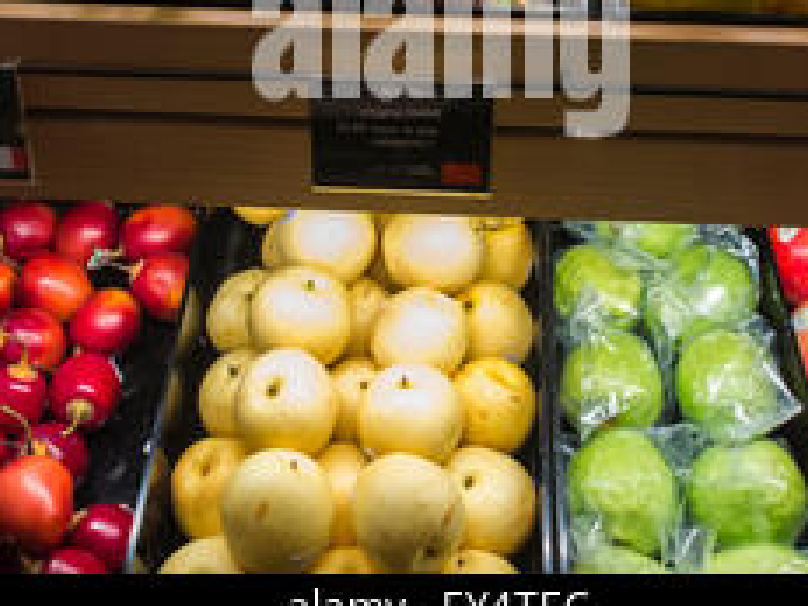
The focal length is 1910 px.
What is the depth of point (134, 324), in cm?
164.7
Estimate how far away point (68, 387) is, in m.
1.565
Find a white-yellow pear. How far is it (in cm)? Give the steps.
Pixel: (278, 513)
Opposite edges: (274, 572), (281, 450)
Apparent size = √((281 − 274)² + (572 − 450)²) = 122 px
True size ≈ 8.5 cm
Distance = focal length × true size ÷ apparent size = 1910 × 8.5 ÷ 122 = 133.1 cm
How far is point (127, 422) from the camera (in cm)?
161.9
